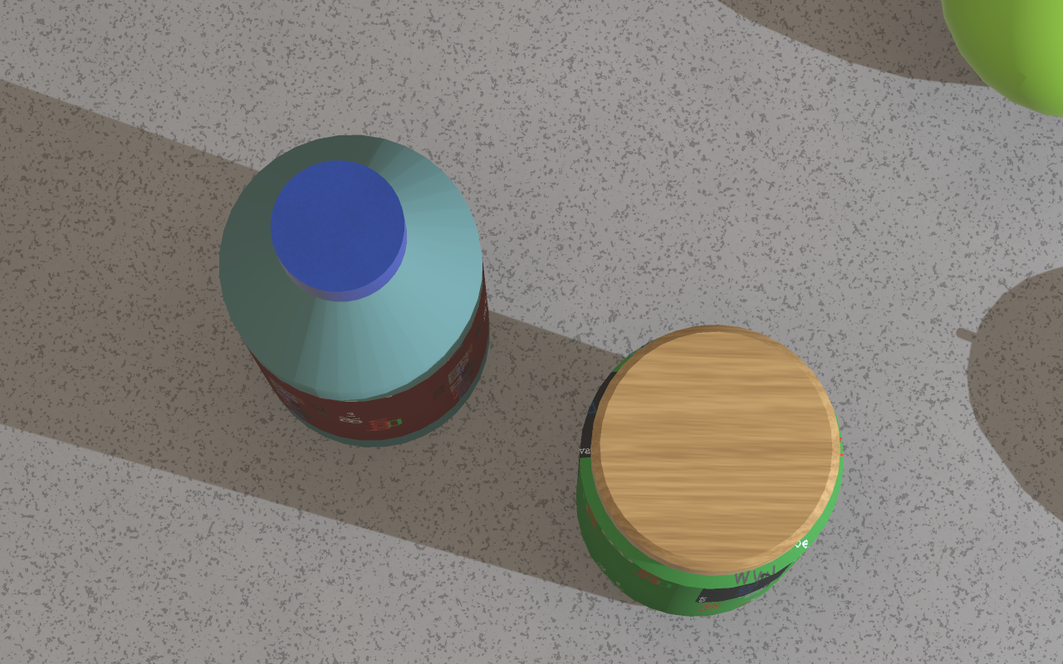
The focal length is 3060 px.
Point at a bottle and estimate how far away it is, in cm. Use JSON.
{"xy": [359, 288], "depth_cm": 68.2}
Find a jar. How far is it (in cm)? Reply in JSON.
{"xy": [706, 469], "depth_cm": 70.4}
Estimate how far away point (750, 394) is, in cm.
70.7
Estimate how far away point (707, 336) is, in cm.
70.9
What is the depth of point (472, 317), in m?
0.735
